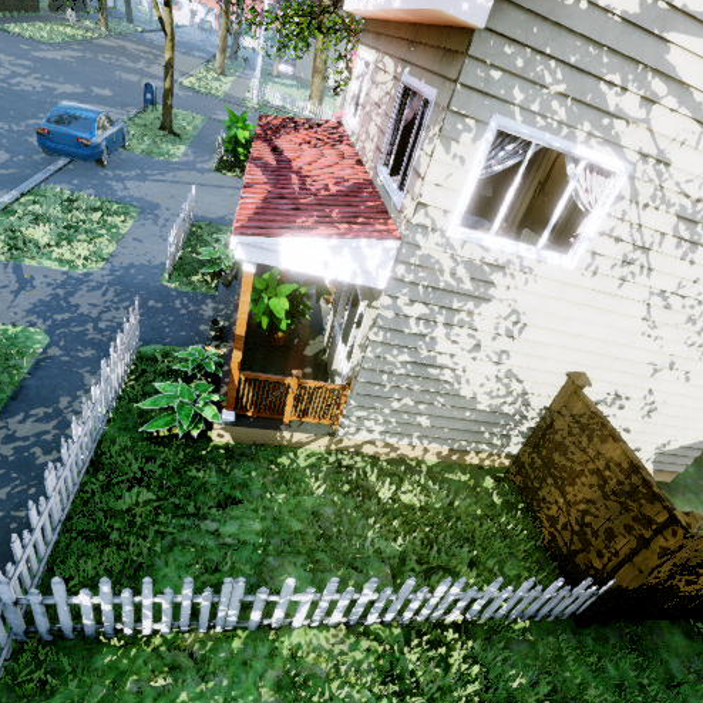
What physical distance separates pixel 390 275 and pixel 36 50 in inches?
1292

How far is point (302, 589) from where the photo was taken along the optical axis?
5695 mm

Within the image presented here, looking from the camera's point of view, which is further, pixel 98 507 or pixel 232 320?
pixel 232 320

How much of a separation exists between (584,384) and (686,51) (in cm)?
433

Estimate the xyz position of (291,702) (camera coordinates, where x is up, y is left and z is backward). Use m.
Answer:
(-3.76, 0.64, -4.61)

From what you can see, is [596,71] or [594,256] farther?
[594,256]

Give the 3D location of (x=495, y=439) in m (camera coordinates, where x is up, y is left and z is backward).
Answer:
(-1.65, -2.71, -8.20)

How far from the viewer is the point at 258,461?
288 inches

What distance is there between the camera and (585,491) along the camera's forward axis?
6.63 meters

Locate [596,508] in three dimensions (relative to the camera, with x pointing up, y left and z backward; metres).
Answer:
(-2.35, -3.67, -6.35)

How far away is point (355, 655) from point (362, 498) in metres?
2.37

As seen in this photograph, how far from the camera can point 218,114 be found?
29057 mm

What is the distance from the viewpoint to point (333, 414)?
7662mm

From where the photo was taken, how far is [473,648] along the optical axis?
18.4 feet

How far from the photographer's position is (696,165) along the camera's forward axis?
570cm

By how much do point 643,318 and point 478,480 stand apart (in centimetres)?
382

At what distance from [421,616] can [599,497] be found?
10.4 feet

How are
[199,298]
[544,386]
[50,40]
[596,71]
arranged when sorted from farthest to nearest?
[50,40], [199,298], [544,386], [596,71]

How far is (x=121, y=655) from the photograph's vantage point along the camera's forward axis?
4.73 meters

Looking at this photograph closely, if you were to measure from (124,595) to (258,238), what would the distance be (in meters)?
4.08

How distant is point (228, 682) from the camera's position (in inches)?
184

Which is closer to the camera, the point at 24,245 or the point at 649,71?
the point at 649,71

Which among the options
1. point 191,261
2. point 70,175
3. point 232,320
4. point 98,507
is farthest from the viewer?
point 70,175
